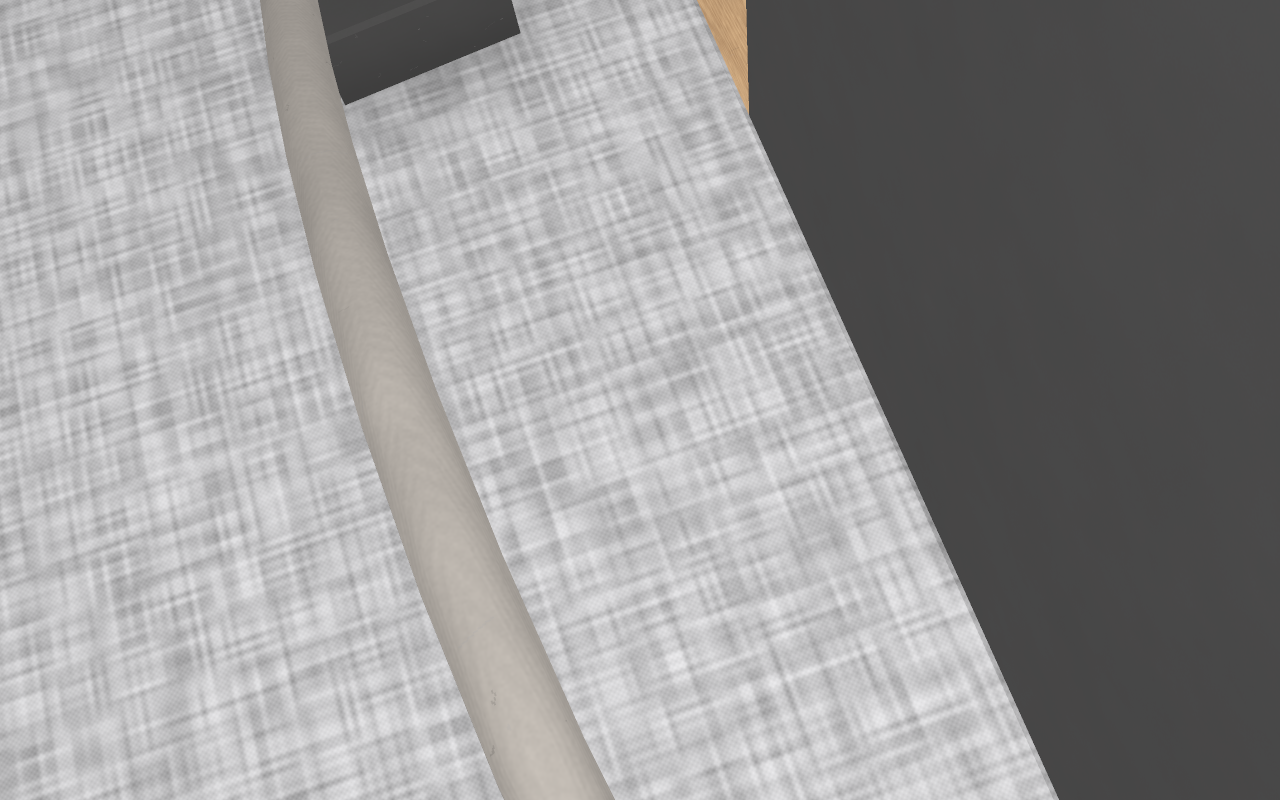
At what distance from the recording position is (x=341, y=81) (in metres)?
0.50

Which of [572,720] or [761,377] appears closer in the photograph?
[572,720]

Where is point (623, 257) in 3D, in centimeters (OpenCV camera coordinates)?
(-0.6, -5.3, 47.3)

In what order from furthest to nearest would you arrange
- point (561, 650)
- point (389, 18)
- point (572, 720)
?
point (389, 18) → point (561, 650) → point (572, 720)

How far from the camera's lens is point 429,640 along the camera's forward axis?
42.2 centimetres

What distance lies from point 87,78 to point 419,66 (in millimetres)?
143

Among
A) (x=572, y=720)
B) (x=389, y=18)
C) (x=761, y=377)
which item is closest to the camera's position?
(x=572, y=720)

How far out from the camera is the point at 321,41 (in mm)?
253

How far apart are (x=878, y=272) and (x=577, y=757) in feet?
1.91

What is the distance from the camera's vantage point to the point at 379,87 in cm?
50.9

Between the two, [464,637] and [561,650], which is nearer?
[464,637]

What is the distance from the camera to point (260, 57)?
0.53m

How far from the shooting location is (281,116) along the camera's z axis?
0.23m

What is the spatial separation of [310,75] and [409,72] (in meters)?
0.28

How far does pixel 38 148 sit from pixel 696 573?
32.1 cm

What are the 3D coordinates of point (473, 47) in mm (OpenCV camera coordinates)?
(-67, -141, 512)

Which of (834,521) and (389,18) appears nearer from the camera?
(834,521)

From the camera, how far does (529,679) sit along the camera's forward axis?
15.9cm

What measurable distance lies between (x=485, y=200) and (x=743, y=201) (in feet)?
0.32

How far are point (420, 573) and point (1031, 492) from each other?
1.500 feet

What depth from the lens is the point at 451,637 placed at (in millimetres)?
163

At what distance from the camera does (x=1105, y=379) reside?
0.45 metres

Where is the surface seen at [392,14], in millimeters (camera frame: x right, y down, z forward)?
(-93, -145, 480)
